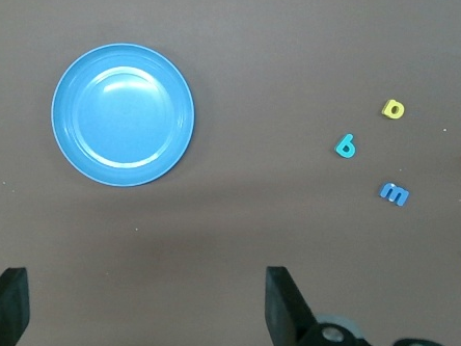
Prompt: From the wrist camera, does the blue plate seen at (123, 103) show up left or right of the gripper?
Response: For the blue plate seen at (123, 103), it's left.

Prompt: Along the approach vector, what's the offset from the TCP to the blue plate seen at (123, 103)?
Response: Roughly 41.3 centimeters.

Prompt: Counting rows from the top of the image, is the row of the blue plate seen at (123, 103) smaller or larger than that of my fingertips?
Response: The row number is smaller for the blue plate seen at (123, 103).

